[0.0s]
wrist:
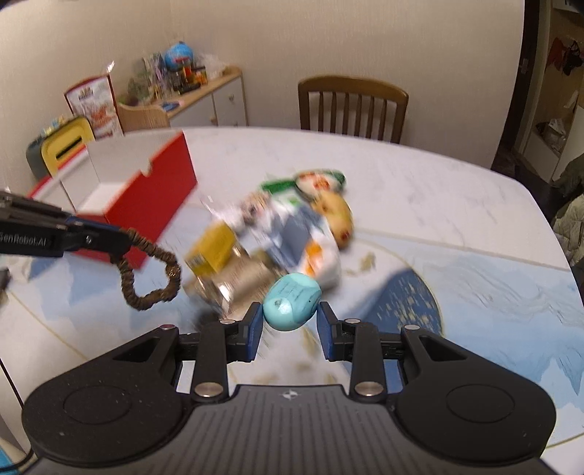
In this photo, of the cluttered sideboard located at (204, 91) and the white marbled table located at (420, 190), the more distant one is the cluttered sideboard.
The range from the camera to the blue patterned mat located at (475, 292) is 290mm.
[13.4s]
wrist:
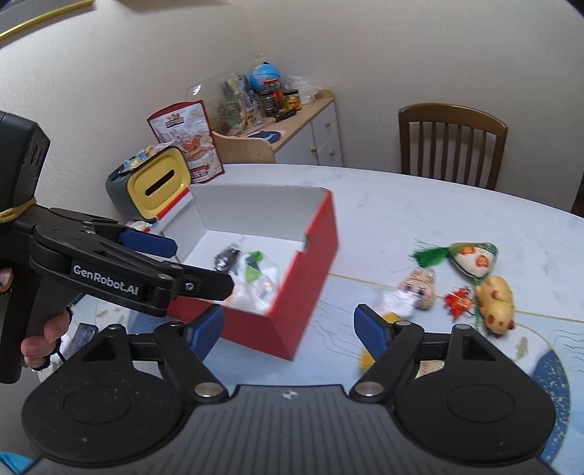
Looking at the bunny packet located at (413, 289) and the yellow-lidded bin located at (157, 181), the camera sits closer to the bunny packet.
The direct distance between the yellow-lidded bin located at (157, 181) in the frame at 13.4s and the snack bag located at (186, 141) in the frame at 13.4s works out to 135mm.
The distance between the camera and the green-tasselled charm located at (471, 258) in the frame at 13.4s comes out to 317mm.
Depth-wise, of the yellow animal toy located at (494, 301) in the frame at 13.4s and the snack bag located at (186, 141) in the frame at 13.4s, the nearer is the yellow animal toy.
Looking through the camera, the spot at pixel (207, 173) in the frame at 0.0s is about 491mm away.
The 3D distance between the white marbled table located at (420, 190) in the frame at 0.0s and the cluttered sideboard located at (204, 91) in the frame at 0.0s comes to 839mm.
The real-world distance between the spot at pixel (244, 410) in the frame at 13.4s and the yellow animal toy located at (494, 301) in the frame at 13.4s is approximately 335mm.
